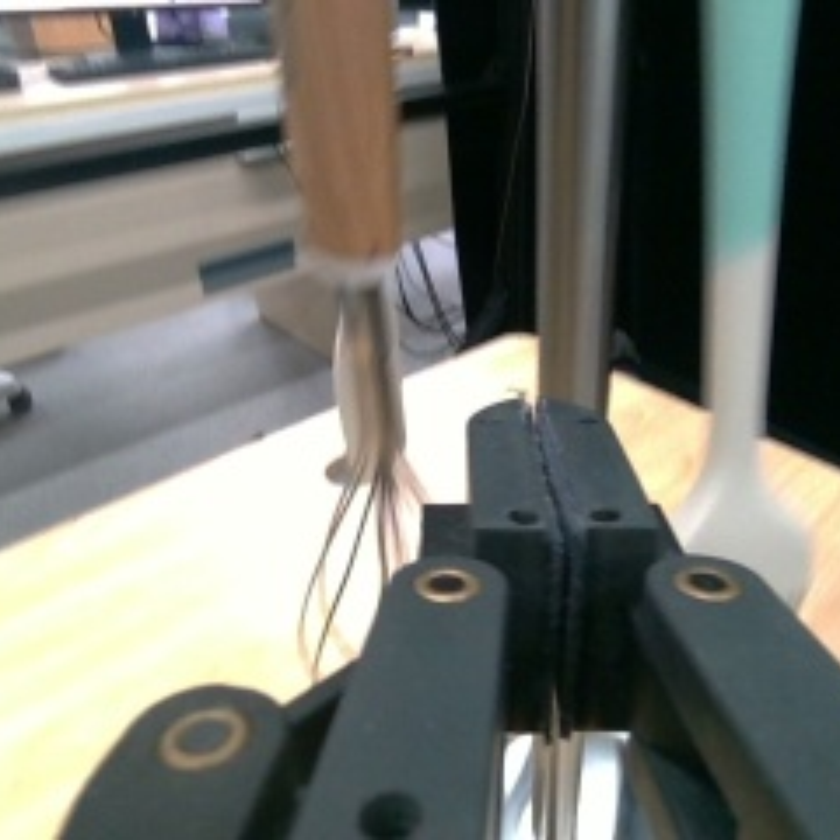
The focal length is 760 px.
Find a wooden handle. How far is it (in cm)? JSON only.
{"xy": [351, 36], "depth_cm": 11.0}
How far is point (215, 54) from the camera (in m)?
1.564
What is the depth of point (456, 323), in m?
1.981
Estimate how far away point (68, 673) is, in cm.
41.1
